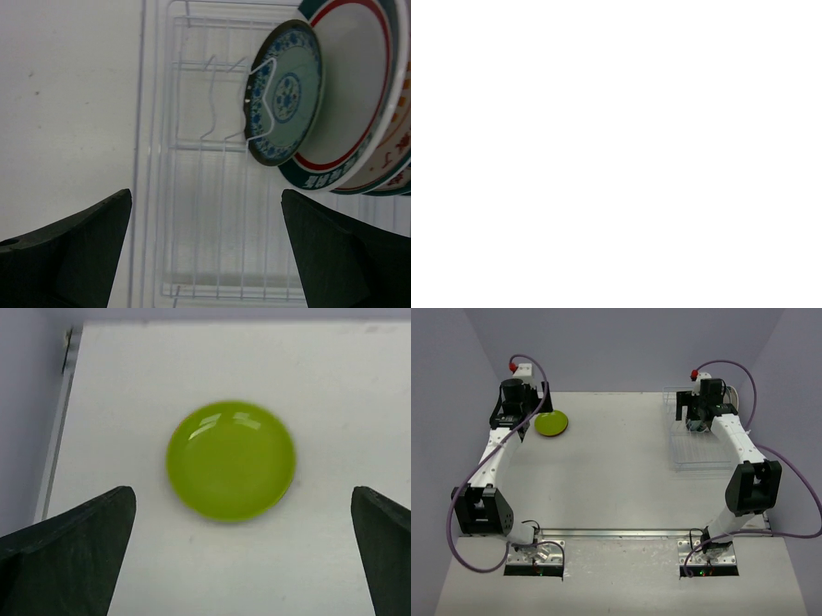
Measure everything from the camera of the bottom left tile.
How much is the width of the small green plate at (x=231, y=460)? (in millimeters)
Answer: 152
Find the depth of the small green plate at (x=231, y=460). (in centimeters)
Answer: 43.4
